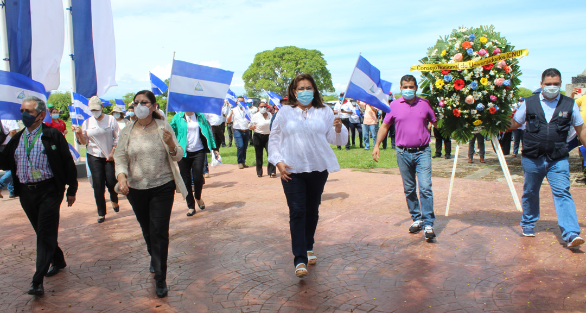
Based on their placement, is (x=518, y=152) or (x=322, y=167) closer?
(x=322, y=167)

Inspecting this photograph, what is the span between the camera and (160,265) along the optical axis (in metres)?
4.00

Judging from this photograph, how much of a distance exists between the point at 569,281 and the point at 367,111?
40.1 feet

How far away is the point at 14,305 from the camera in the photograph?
3877 millimetres

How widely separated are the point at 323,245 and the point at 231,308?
1879 millimetres

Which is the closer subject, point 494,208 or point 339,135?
point 339,135

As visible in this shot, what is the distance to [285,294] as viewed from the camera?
153 inches

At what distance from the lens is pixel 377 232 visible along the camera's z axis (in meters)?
5.73

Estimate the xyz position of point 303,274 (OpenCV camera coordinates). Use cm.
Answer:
(10, 110, 407)

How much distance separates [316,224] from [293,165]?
75 cm

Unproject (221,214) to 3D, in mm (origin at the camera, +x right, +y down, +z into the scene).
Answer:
(-1155, 944, 7070)

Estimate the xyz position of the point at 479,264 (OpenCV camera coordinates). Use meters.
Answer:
(1.91, 1.11, 4.46)

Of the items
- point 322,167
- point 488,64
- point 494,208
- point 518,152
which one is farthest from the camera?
point 518,152

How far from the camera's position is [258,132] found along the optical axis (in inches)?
451

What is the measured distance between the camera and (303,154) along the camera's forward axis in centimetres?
420

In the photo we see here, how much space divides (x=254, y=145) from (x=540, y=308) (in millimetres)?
8761

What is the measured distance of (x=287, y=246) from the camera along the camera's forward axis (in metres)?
5.25

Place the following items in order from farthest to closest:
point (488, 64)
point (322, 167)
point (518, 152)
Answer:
point (518, 152)
point (488, 64)
point (322, 167)

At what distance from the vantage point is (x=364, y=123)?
1605 centimetres

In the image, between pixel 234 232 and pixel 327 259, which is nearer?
pixel 327 259

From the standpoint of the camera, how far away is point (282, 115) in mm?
4340

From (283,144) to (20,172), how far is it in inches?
103

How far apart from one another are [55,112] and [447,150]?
11.6m
